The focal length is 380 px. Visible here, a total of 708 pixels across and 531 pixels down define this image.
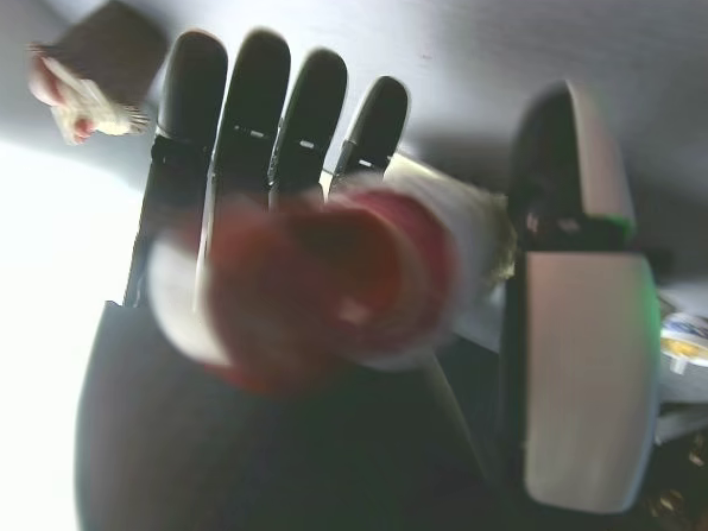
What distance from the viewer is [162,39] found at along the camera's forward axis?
259 millimetres

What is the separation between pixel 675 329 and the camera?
9.23 inches

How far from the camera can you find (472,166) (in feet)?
0.734

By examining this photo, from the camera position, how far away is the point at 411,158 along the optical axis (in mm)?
248
